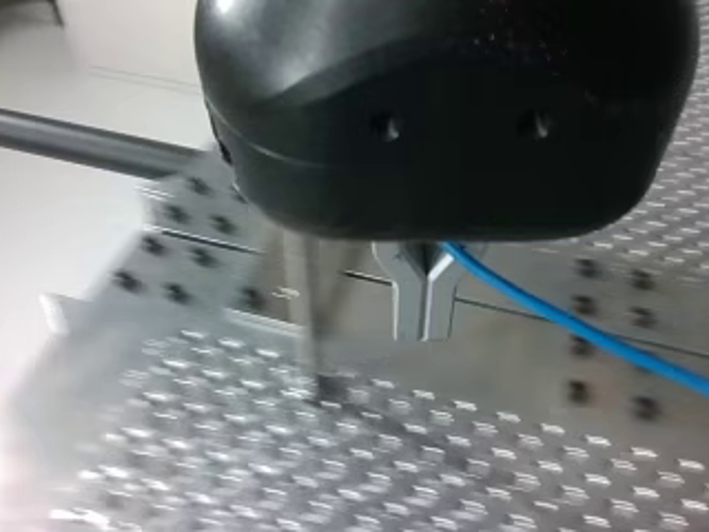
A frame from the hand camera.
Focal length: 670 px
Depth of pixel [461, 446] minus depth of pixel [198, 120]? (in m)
About -1.430 m.
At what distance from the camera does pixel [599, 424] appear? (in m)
About 0.310 m.
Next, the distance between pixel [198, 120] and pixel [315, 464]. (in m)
About 1.554 m.
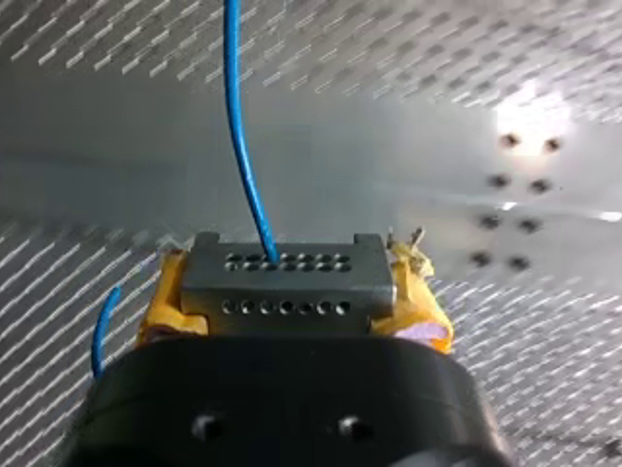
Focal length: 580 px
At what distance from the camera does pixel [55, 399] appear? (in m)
About 0.486 m.
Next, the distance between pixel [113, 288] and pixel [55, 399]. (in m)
About 0.120 m.
